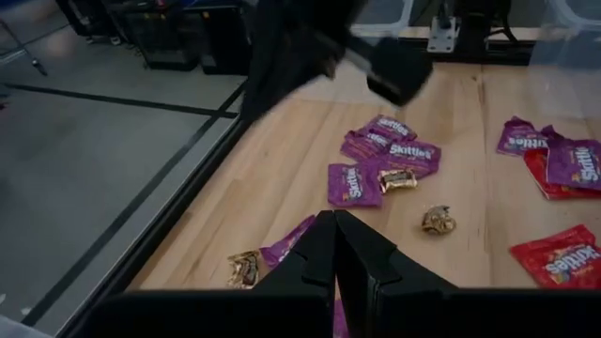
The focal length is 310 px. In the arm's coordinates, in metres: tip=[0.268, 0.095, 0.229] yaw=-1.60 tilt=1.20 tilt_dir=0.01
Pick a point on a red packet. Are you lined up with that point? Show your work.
Red packet: at (560, 258)
Spot straight below the gripper: below the picture
Error right in the picture ≈ 0.231 m
Error up in the picture ≈ 0.103 m
Picture right, in the arm's axes = (cos(yaw), sin(yaw)) = (cos(-1.60), sin(-1.60)) = (-0.029, -1.000)
Picture up, in the arm's axes = (-sin(yaw), cos(yaw)) = (1.000, -0.029)
Move = error right × picture right + error up × picture up = 0.231 × (-0.029, -1.000) + 0.103 × (1.000, -0.029) = (0.096, -0.234) m
New position = tip + move = (0.268, 0.095) + (0.096, -0.234) = (0.364, -0.139) m
Length of the move = √(0.096² + (-0.234)²) = 0.253 m
Lined up (within 0.02 m)? 0.253 ≥ 0.02, so no
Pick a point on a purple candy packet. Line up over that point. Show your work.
Purple candy packet: at (274, 253)
Spot straight below the gripper: below the picture
Error right in the picture ≈ -0.068 m
Error up in the picture ≈ 0.138 m
Picture right, in the arm's axes = (cos(yaw), sin(yaw)) = (cos(-1.60), sin(-1.60)) = (-0.029, -1.000)
Picture up, in the arm's axes = (-sin(yaw), cos(yaw)) = (1.000, -0.029)
Move = error right × picture right + error up × picture up = -0.068 × (-0.029, -1.000) + 0.138 × (1.000, -0.029) = (0.140, 0.064) m
New position = tip + move = (0.268, 0.095) + (0.140, 0.064) = (0.408, 0.159) m
Length of the move = √(0.140² + 0.064²) = 0.154 m
Lined up already (within 0.02 m)? 0.154 ≥ 0.02, so no
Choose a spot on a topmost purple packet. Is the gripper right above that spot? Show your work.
Topmost purple packet: at (385, 126)
Spot straight below the gripper: below the picture
Error right in the picture ≈ 0.101 m
Error up in the picture ≈ 0.346 m
Picture right, in the arm's axes = (cos(yaw), sin(yaw)) = (cos(-1.60), sin(-1.60)) = (-0.029, -1.000)
Picture up, in the arm's axes = (-sin(yaw), cos(yaw)) = (1.000, -0.029)
Move = error right × picture right + error up × picture up = 0.101 × (-0.029, -1.000) + 0.346 × (1.000, -0.029) = (0.343, -0.111) m
New position = tip + move = (0.268, 0.095) + (0.343, -0.111) = (0.611, -0.016) m
Length of the move = √(0.343² + (-0.111)²) = 0.361 m
Lined up (within 0.02 m)? 0.361 ≥ 0.02, so no
